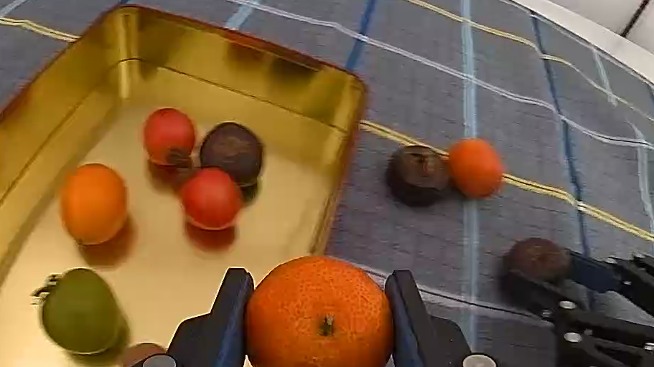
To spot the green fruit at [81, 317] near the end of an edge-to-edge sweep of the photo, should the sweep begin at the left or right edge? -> Right
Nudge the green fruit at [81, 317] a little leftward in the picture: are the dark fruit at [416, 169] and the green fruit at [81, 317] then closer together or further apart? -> Further apart
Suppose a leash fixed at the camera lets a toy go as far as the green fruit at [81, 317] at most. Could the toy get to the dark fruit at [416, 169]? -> No
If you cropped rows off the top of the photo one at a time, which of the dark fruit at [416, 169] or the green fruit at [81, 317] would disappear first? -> The dark fruit
